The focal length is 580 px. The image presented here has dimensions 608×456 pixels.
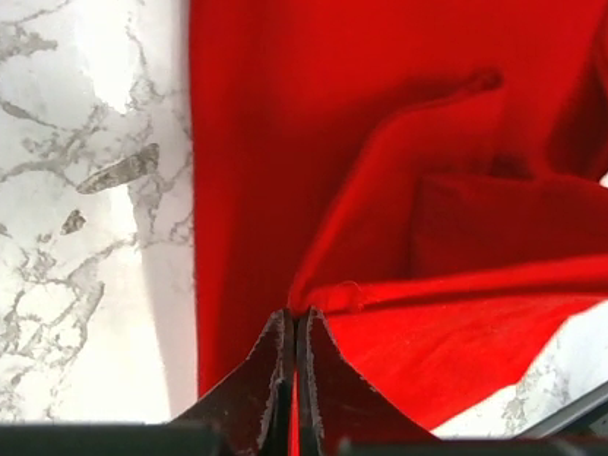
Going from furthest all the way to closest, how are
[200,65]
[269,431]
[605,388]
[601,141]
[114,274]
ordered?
1. [605,388]
2. [601,141]
3. [114,274]
4. [200,65]
5. [269,431]

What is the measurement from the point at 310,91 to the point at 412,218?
71 millimetres

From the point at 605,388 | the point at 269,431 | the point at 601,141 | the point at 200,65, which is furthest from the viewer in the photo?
the point at 605,388

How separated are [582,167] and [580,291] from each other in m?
0.088

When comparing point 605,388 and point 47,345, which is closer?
point 47,345

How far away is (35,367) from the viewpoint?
0.614ft

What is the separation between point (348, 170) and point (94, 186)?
0.284ft

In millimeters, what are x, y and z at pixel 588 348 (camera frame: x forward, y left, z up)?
(465, -233, -99)

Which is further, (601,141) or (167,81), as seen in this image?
(601,141)

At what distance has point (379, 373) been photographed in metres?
0.249

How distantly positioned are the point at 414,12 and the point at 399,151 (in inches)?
1.85

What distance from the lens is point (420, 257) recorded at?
0.231 meters

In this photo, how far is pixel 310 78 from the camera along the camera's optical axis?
7.19 inches

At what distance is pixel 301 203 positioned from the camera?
7.95 inches

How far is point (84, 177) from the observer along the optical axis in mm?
167

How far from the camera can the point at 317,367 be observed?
9.9cm

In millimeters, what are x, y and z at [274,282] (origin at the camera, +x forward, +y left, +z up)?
(209, 11, -20)

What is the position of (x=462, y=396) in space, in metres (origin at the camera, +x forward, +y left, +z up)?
(0.322, -0.090, -0.096)

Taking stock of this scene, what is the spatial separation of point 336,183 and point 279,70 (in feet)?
0.156

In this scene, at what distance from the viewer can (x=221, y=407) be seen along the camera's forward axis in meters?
0.083

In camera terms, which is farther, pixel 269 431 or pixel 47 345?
pixel 47 345

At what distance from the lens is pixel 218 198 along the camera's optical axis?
0.190 m

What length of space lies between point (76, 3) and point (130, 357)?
121mm
